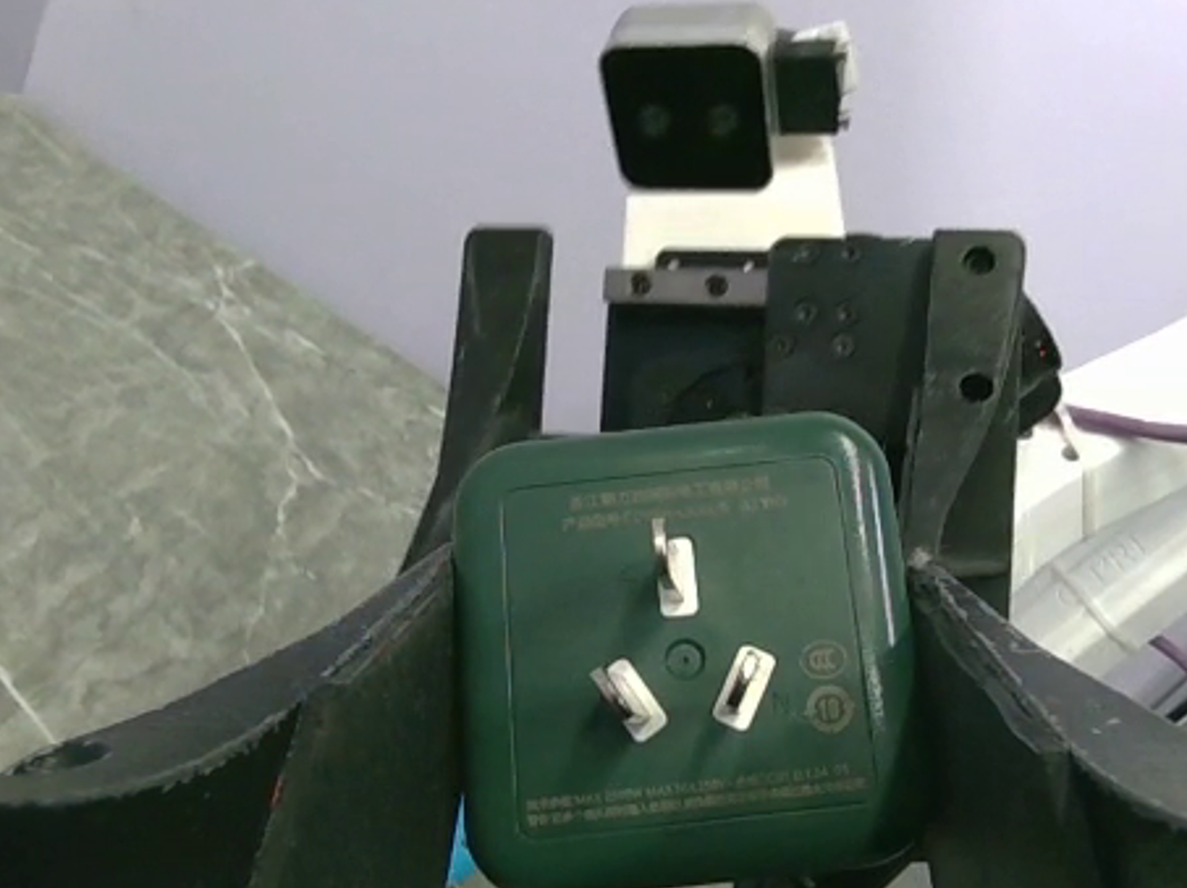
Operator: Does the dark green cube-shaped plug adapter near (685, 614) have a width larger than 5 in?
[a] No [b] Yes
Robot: a
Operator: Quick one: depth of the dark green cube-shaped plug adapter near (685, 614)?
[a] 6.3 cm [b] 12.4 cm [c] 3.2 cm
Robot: b
